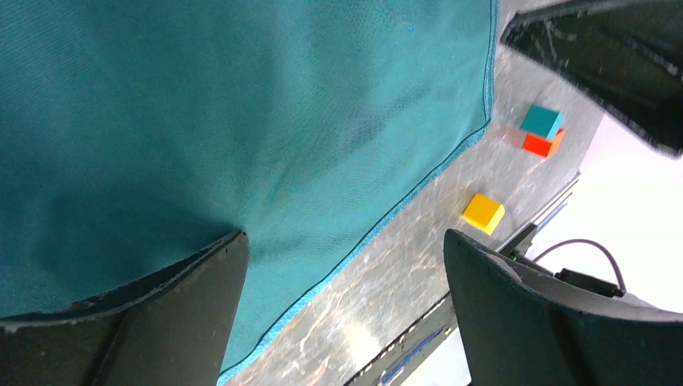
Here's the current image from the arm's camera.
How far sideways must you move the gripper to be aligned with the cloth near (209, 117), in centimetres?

left by 4 centimetres

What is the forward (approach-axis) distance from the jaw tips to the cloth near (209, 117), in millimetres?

13 millimetres

